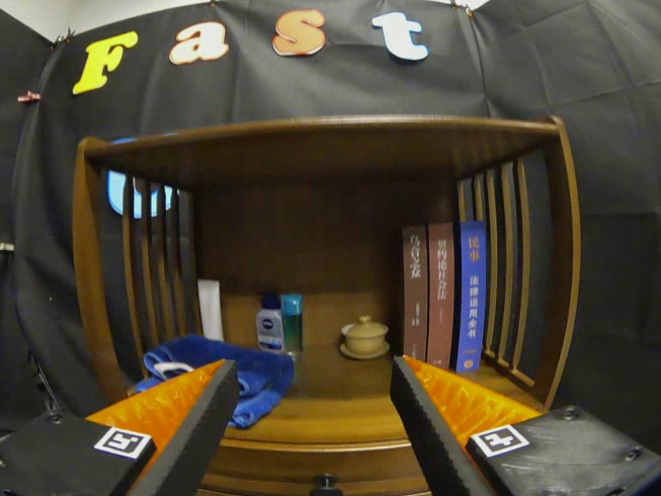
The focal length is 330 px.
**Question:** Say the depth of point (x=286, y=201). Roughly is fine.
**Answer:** About 64 centimetres.

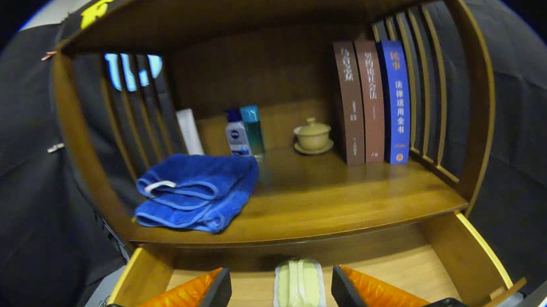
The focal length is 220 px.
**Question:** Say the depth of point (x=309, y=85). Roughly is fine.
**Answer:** About 50 centimetres.

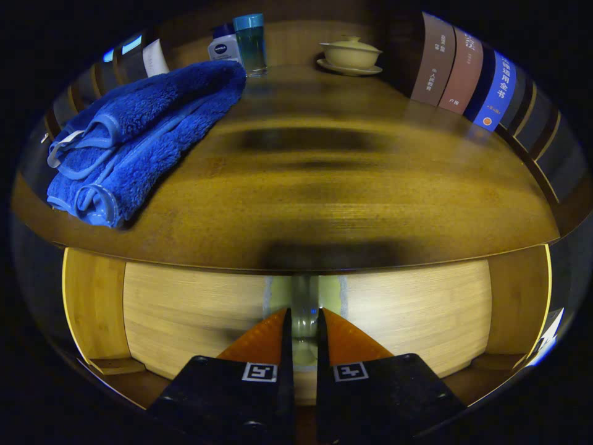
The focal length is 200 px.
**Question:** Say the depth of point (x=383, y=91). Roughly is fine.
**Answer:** About 16 centimetres.

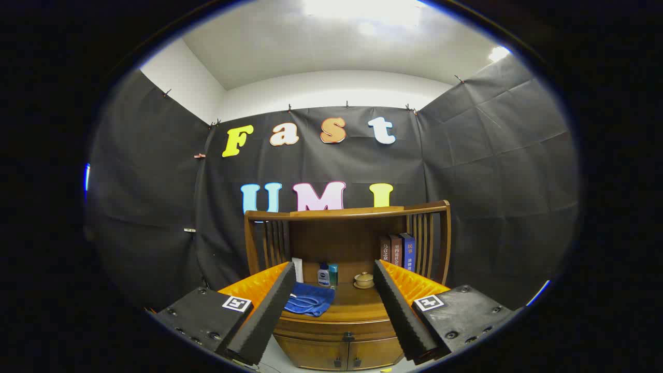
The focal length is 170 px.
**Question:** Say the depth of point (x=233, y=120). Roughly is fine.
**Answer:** About 121 centimetres.

